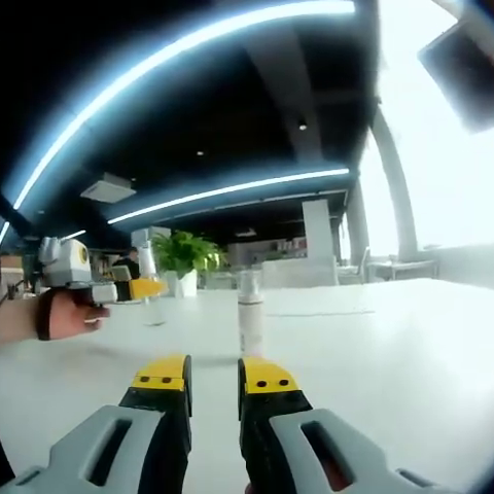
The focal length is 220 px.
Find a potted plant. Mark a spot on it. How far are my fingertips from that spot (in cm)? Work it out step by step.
Where the fingertips would meet: at (240, 341), depth ~ 12.8 cm
Potted plant: at (182, 252), depth ~ 93.1 cm
Ahead = object depth - fingertip depth = 93.1 - 12.8 = 80.3 cm
Right of the fingertips ~ -18.2 cm
Down from the fingertips ~ -5.7 cm
Straight-line distance = sqrt(ahead**2 + right**2 + down**2) = sqrt(80.3**2 + (-18.2)**2 + (-5.7)**2) = 82.5 cm
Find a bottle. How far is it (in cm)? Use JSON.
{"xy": [147, 263], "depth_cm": 30.4}
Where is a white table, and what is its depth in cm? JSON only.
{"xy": [398, 341], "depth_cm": 22.8}
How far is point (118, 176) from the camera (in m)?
3.279
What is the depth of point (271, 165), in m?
3.418
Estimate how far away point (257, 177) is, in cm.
379.1
